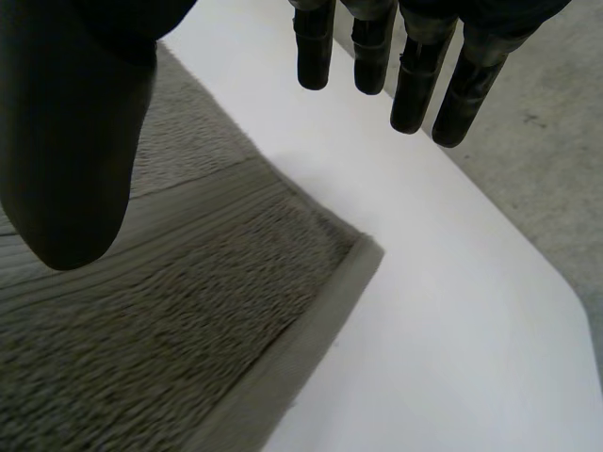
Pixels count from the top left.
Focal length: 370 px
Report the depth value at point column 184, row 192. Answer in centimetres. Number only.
19.6
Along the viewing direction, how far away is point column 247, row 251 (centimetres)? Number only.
19.8
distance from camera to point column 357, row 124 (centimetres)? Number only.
40.3
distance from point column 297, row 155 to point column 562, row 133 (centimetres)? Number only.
38.0
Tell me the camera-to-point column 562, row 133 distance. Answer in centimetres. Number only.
46.1
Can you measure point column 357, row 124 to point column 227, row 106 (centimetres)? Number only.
17.9
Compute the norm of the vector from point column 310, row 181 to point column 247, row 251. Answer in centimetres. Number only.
9.8
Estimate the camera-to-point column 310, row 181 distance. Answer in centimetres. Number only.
27.6
